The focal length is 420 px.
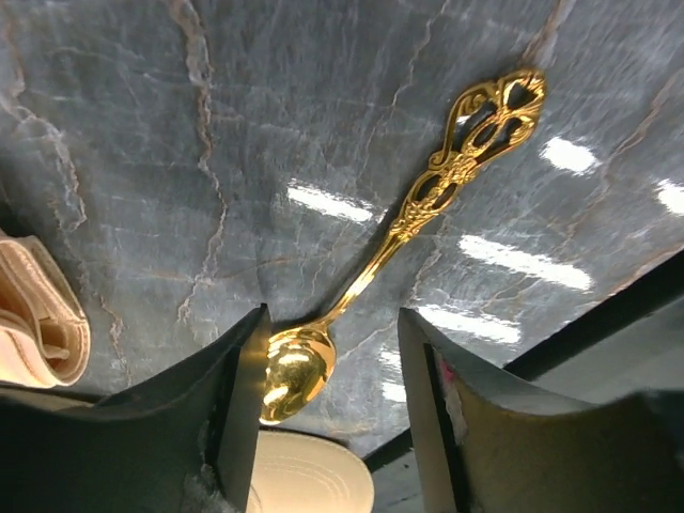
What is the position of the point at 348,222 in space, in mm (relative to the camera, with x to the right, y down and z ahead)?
(3, -10, 124)

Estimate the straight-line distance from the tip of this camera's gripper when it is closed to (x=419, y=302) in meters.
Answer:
0.032

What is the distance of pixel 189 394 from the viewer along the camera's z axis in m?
0.075

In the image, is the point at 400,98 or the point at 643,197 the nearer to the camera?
the point at 400,98

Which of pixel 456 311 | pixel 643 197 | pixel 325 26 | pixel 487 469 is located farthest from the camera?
pixel 456 311

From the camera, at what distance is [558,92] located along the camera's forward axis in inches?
3.63

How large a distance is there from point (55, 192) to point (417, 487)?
358mm

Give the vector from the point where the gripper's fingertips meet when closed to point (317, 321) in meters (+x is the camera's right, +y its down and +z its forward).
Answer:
(-0.006, 0.003, 0.010)

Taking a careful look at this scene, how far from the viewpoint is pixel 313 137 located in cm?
10.2

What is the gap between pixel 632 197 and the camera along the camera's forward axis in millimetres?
115

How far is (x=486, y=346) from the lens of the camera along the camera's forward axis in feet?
0.586

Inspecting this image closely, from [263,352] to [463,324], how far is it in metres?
0.081

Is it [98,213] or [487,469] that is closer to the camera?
[487,469]

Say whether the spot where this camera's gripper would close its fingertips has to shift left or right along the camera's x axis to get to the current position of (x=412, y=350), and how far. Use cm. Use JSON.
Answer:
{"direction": "right", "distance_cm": 2.3}

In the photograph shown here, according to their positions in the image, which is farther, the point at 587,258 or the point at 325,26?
the point at 587,258

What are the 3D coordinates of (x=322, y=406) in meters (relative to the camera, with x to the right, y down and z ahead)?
(-0.010, 0.082, 0.229)

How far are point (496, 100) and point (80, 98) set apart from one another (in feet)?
0.307

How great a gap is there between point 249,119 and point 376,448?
25.1 cm

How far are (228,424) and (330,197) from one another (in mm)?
63

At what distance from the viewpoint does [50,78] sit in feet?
0.298

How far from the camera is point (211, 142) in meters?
0.103

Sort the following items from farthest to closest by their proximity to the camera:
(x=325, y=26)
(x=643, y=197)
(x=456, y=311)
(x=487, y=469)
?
(x=456, y=311)
(x=643, y=197)
(x=325, y=26)
(x=487, y=469)

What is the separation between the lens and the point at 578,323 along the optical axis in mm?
169

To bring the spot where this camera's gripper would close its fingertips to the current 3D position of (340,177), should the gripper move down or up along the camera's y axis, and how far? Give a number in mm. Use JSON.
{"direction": "up", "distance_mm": 42}

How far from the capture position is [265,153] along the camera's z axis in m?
0.105

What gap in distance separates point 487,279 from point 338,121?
7.9 cm

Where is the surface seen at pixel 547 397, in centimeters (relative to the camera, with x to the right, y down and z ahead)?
(3.6, 2.4, 7.2)
